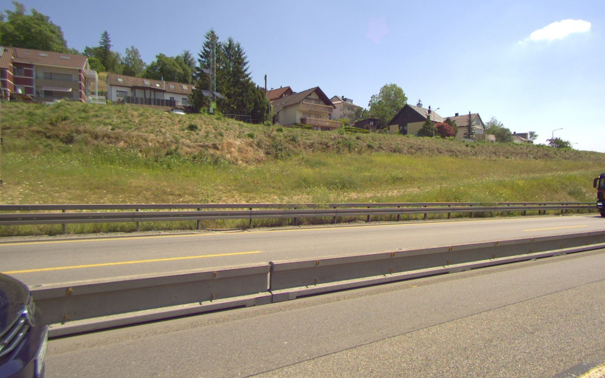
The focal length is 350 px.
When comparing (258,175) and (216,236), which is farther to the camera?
(258,175)

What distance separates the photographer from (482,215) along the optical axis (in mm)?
20009

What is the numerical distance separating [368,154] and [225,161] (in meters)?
21.7

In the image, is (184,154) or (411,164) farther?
(411,164)

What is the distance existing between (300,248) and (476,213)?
52.9 ft

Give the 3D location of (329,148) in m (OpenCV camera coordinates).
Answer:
(3.45, -5.06, 45.02)

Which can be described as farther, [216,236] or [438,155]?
[438,155]

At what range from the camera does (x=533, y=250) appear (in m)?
8.13

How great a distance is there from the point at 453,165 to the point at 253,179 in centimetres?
3270

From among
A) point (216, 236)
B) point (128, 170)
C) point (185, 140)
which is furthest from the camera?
point (185, 140)

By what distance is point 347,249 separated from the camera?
330 inches

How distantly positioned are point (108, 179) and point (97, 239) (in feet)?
46.7

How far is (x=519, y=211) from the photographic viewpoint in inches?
926

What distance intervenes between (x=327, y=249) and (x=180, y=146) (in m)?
27.2

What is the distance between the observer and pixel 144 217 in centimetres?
1110

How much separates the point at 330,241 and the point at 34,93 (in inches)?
318

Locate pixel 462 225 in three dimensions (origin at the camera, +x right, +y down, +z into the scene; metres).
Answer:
(6.83, 1.48, 14.84)

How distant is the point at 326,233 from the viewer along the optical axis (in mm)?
11450

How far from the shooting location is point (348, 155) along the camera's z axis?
43607 millimetres

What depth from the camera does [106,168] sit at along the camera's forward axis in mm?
24731

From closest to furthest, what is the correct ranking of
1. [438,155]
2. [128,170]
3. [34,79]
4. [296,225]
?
[34,79], [296,225], [128,170], [438,155]

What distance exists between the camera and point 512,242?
7837 mm

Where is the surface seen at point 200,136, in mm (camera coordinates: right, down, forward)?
(-10359, -5128, 34917)
